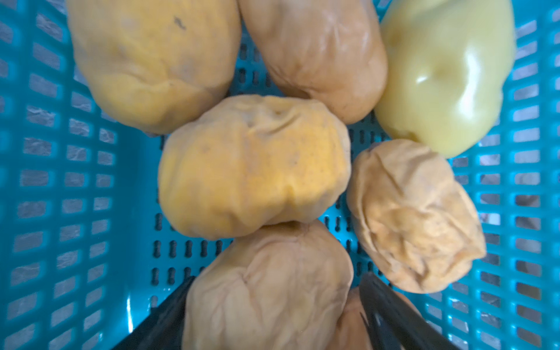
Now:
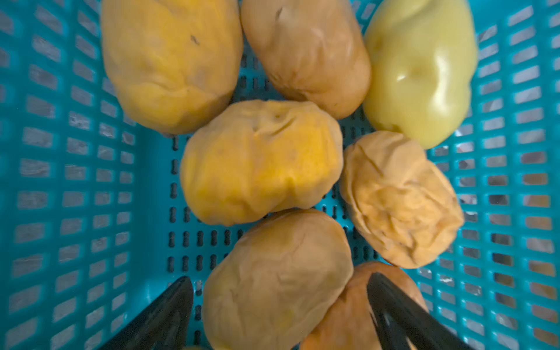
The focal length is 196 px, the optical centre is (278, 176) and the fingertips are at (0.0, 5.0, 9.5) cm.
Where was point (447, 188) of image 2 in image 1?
[472, 214]
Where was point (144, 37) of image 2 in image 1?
[115, 17]
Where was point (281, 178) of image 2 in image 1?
[279, 185]
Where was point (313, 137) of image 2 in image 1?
[319, 139]
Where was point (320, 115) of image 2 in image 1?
[328, 115]
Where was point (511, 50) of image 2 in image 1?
[553, 50]
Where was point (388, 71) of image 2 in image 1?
[407, 71]
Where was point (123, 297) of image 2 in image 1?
[99, 315]
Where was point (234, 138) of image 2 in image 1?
[223, 135]
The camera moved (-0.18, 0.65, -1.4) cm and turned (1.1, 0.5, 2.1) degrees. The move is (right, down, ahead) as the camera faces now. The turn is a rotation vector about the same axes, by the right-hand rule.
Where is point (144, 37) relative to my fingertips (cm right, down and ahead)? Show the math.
Match in image 1: (115, 17)
Lens distortion: small
Without the rotation = (115, 17) rotated by (-1.1, -0.5, -2.1) degrees = (109, 28)
Parallax in x = 109 − 144 = -35 px
Pixels from centre = 109 − 278 = -169 px
Depth = (focal length × move right − pixels from centre × move ahead) ÷ parallax = (196 × (-0.18) − (-169) × (-1.4)) ÷ (-35) = (-35.28 − 236.6) ÷ (-35) = -271.88 ÷ (-35) = 7.8 cm
Right of the camera ≈ -5.3 cm
Down from the camera ≈ -5.2 cm
Offset = (right, down, depth) − fingertips = (-5.3, -5.2, 7.8) − (0.0, 5.0, 9.5) = (-5.3, -10.2, -1.7) cm
Between the fingers? no
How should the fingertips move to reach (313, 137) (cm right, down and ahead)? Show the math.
Match in image 1: (319, 139)
Lens distortion: small, but non-square pixels can throw off triangulation
Depth ≈ 8.8 cm
Right of the camera ≈ 1.6 cm
Down from the camera ≈ -1.6 cm
Offset = (right, down, depth) − fingertips = (1.6, -1.6, 8.8) − (0.0, 5.0, 9.5) = (1.6, -6.6, -0.7) cm
Between the fingers? no
